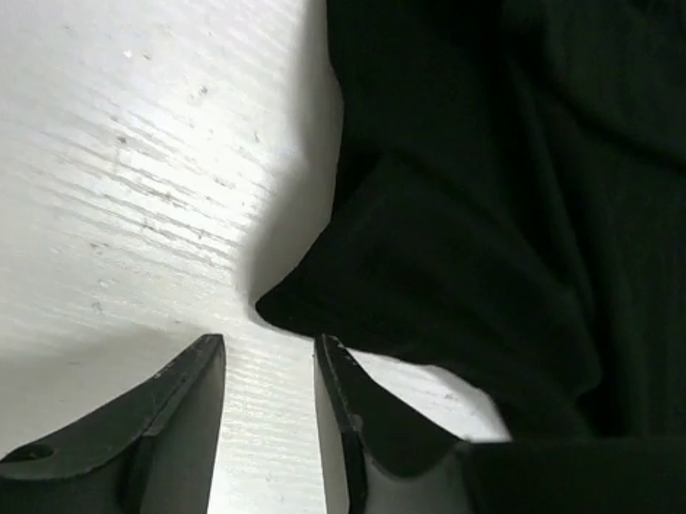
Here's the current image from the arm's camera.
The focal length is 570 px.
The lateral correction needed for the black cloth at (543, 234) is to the right.
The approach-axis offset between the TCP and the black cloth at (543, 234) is 8.3 cm.
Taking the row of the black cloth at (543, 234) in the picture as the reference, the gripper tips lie below it.
